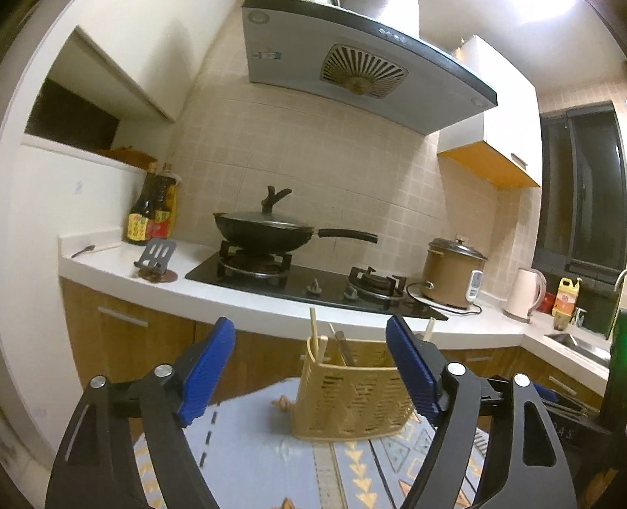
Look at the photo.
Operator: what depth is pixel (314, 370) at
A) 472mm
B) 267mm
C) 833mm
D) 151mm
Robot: B) 267mm
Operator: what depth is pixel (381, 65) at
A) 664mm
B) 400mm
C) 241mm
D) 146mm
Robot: A) 664mm
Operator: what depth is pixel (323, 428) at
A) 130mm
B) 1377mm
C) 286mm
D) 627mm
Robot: C) 286mm
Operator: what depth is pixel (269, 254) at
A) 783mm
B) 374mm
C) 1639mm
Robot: A) 783mm
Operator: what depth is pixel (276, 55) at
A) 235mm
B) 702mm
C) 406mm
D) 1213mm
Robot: B) 702mm
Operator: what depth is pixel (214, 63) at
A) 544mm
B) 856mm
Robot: B) 856mm
